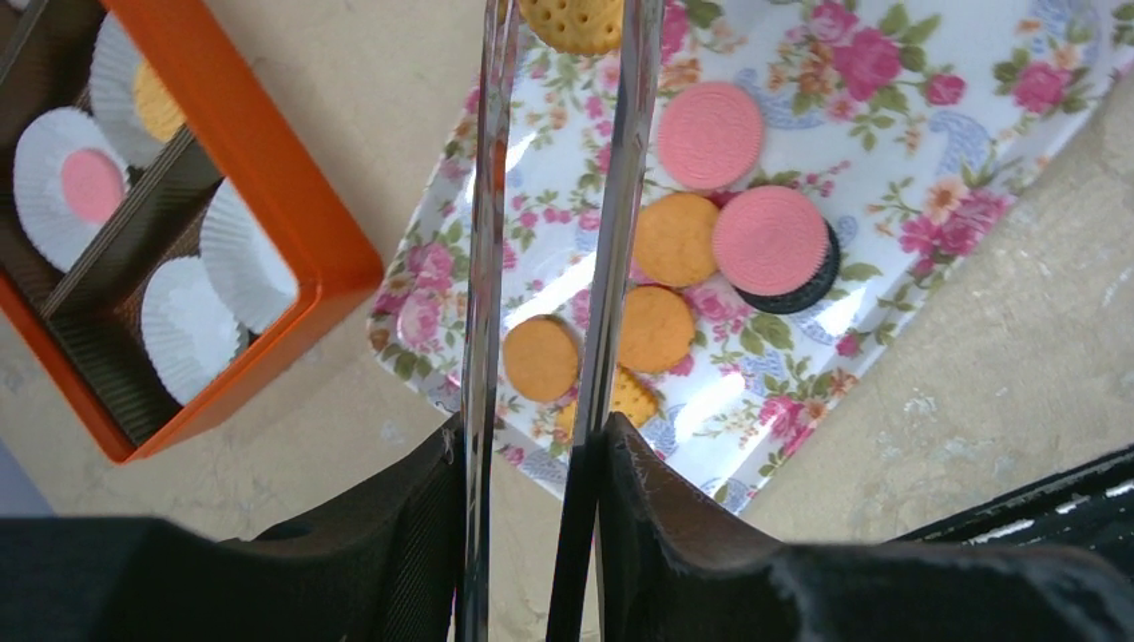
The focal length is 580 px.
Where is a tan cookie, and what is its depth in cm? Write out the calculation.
Location: (674, 260)
Edges: (673, 285), (677, 194)
Apparent span = sqrt((677 - 673)**2 + (285 - 194)**2) = 91 px
Actual span ~ 4.0 cm
Depth = focal length * actual span / apparent span = 580 * 4.0 / 91 = 25.5 cm
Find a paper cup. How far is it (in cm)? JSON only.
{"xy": [68, 173], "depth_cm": 35.4}
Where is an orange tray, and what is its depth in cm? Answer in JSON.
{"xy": [72, 310], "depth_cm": 34.9}
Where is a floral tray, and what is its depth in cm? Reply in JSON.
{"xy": [923, 96], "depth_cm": 22.2}
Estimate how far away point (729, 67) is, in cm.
23.9
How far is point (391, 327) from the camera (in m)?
0.32
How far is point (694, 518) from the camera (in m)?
0.08
